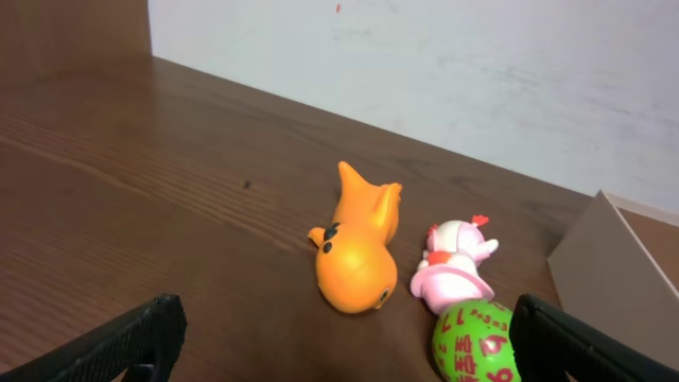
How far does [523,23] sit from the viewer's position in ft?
1.543

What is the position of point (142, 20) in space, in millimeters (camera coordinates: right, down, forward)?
(-380, -326, 648)

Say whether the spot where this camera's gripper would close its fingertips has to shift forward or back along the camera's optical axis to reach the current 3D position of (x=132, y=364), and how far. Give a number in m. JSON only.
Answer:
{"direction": "back", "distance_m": 0.021}

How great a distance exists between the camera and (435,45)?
0.517 metres

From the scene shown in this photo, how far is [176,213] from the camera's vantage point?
33.8 centimetres

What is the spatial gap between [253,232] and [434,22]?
0.402 metres

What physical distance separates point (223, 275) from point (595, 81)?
0.546 meters

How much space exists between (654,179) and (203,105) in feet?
2.367

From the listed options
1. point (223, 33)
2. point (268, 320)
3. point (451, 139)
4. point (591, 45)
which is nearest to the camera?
point (268, 320)

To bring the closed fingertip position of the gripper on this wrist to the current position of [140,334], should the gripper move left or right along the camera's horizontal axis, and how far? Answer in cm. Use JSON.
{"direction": "left", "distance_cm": 4.4}

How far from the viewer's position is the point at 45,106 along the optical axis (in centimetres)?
44.8

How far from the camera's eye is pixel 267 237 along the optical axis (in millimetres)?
339

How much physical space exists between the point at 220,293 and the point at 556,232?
1.399 ft

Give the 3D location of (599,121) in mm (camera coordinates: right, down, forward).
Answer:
(384, -105, 507)

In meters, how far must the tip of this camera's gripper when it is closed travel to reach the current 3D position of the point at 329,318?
0.195

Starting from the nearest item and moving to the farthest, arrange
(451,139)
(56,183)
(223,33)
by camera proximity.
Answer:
(56,183)
(451,139)
(223,33)

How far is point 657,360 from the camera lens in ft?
0.712

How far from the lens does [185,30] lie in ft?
2.132

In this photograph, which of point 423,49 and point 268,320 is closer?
point 268,320

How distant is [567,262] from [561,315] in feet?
1.124

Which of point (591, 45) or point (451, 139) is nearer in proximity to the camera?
point (591, 45)

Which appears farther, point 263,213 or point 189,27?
point 189,27

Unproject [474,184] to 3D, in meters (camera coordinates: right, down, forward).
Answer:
(0.201, -0.012, 0.523)

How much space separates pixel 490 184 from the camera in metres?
0.534

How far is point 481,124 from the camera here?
56.0cm

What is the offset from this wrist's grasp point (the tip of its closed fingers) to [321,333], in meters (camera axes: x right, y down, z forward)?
(-0.015, 0.076, 0.170)

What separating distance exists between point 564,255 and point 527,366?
0.344 m
